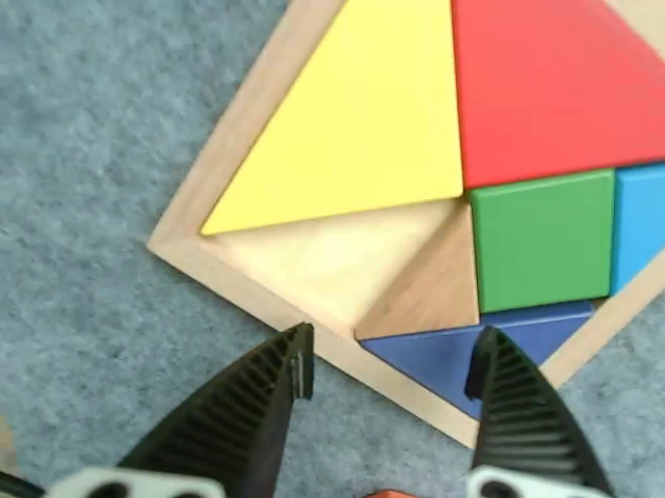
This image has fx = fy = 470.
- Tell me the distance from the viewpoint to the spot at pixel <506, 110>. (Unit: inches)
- The spot at pixel <506, 110> sits about 4.2 in away.
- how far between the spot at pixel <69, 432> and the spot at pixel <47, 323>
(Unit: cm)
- Best guess: 4.2 cm.
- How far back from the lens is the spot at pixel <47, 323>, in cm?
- I'd estimate 14.2 cm.
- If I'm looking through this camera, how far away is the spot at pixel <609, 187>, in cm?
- Somewhere near 11.4 cm.
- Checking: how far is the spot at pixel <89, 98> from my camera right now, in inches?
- Somewhere near 4.6 in.
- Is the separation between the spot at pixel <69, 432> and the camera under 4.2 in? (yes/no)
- No.
